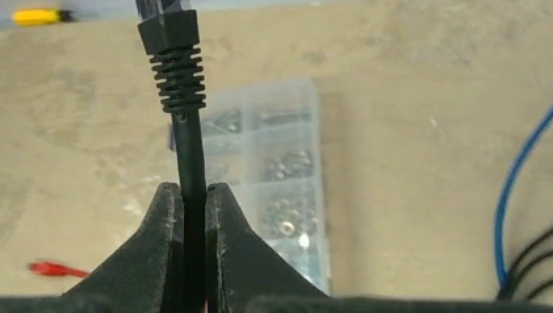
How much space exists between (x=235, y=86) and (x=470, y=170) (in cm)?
24.1

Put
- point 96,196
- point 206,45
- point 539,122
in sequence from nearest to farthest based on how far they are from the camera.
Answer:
point 539,122
point 96,196
point 206,45

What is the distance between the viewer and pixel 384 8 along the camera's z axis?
1.925 feet

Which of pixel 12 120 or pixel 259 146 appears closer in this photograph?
pixel 259 146

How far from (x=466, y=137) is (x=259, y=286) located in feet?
1.507

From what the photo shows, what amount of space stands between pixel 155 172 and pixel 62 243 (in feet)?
0.404

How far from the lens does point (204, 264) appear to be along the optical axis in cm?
9.1

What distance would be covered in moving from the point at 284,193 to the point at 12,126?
37.6 centimetres

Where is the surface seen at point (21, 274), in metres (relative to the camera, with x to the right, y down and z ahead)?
(-0.268, 0.124, 0.573)

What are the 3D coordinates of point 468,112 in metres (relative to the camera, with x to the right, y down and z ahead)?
(0.164, -0.039, 0.519)

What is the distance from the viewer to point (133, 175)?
58.5 cm

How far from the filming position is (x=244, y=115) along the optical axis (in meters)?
0.530

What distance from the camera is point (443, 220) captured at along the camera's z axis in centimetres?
48.7

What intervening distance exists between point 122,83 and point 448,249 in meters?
0.386

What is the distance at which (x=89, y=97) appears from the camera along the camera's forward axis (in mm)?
645

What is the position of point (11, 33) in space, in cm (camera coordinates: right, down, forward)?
(-36.3, -16.8, 73.3)

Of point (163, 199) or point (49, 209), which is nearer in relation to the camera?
point (163, 199)

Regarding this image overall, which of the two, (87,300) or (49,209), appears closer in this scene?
(87,300)

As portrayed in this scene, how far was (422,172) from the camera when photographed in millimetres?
508

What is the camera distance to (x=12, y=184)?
62.4cm

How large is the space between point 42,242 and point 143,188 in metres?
0.126

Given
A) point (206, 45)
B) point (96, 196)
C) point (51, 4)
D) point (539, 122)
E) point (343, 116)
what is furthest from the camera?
point (51, 4)

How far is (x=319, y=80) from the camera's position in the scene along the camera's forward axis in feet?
1.873
